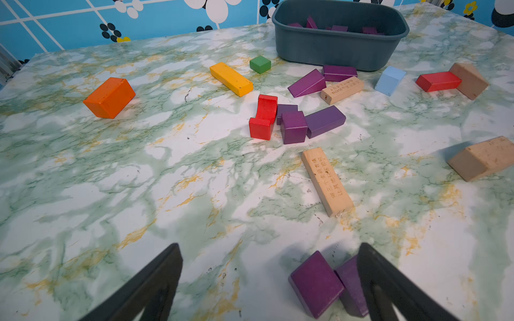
Q1. Width across the purple brick at [314, 282], please. In m, please.
A1. about 0.032 metres

Q2. What distance separates the purple brick at [314, 282] from the camera (m)?
A2. about 0.136 metres

Q3. Would a 0.05 metres slot accommodate the light-blue block widthwise? Return a boolean.
A3. true

Q4. Camera distance of the light-blue block (m)?
A4. about 0.293 metres

Q5. The dark teal-grey plastic storage bin or the purple cube at [352, 297]: which one is farther away from the camera?
A5. the dark teal-grey plastic storage bin

